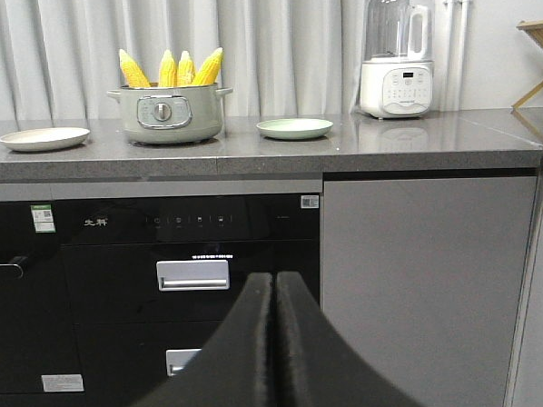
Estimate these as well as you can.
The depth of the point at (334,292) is 106.4 cm.
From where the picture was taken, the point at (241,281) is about 105.9 cm away.
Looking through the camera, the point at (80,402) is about 117.6 cm away.
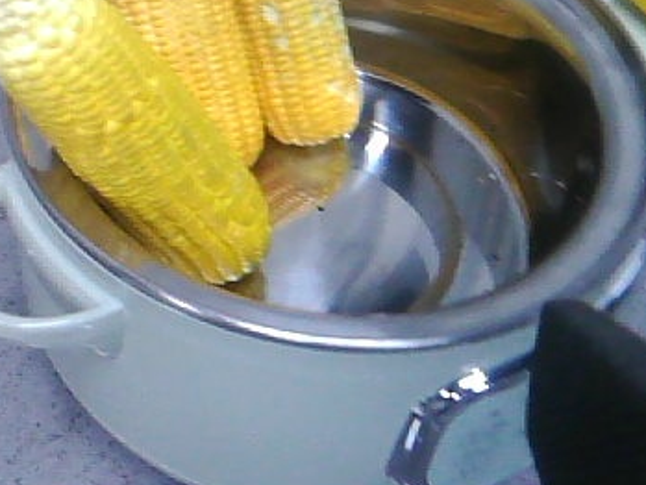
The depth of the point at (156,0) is 33.9 cm.
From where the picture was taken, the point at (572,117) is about 36.5 cm away.
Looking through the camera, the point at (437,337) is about 27.0 cm away.
